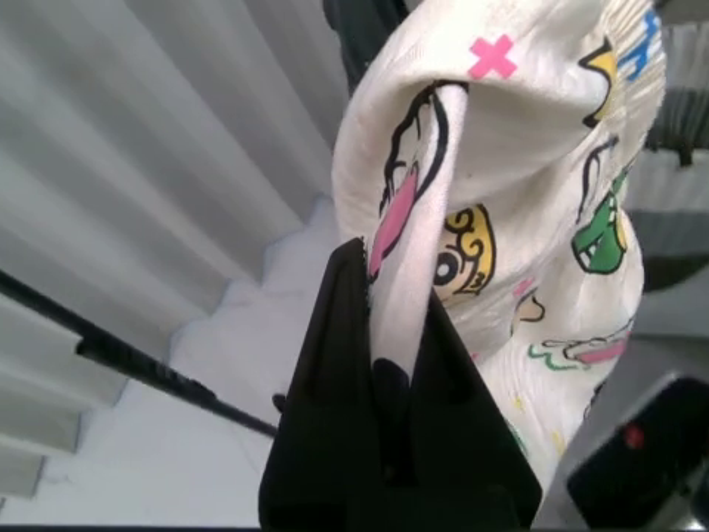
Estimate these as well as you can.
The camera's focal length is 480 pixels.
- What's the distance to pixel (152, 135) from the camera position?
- ~45 in
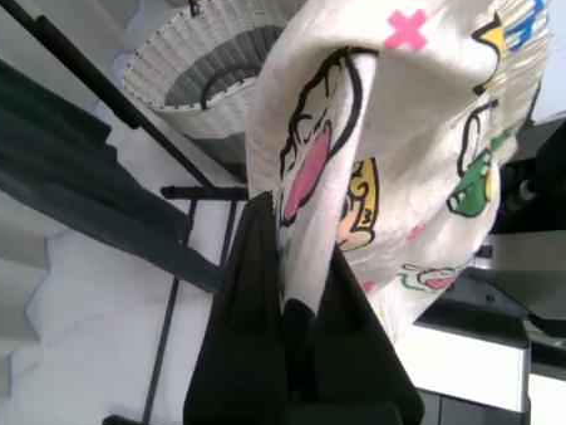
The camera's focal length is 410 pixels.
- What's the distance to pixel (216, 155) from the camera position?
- ~42 in
